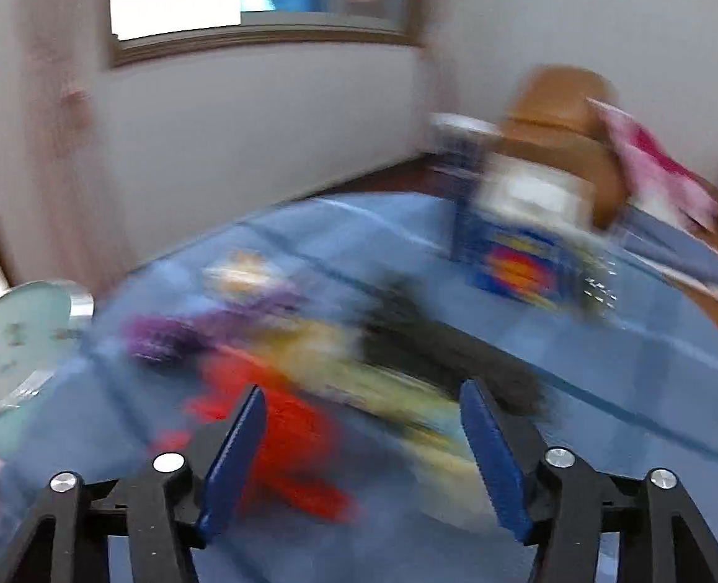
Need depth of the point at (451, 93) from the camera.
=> 2250 mm
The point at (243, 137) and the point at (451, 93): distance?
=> 1506 mm
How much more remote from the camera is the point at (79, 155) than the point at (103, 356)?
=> 620 mm
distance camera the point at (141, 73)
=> 1002 mm
